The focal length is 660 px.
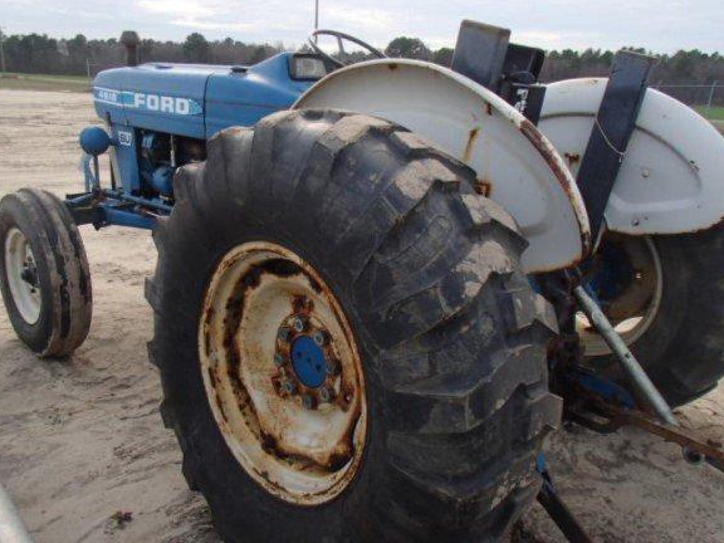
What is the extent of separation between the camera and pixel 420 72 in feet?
6.08

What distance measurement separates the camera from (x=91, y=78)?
3435cm

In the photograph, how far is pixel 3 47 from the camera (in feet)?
130

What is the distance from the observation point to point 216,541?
2.21 m

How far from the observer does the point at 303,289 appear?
1.86 meters

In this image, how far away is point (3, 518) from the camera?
186 centimetres

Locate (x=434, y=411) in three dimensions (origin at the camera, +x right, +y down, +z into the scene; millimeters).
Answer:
(153, 297, 1404)

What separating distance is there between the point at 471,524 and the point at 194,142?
9.47 ft

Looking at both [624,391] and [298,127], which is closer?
[298,127]

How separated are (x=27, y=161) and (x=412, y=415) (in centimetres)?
1002

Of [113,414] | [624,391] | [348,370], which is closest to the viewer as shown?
[348,370]

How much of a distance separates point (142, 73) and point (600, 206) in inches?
110

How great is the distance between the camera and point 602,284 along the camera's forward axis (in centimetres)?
281

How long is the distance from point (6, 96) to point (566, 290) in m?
23.6

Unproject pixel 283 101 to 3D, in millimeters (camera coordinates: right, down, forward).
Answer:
(-362, -784, 3058)

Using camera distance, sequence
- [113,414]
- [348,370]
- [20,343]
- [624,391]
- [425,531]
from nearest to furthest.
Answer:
1. [425,531]
2. [348,370]
3. [624,391]
4. [113,414]
5. [20,343]

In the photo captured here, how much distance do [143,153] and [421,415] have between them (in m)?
3.21

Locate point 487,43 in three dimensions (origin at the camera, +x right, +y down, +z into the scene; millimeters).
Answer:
(383, -699, 2054)

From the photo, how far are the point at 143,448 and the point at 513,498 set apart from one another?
176 cm

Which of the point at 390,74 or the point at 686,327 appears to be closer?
the point at 390,74

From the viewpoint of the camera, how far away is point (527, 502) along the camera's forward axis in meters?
1.55

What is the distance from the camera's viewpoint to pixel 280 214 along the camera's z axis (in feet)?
5.39

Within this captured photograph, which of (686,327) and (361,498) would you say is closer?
(361,498)
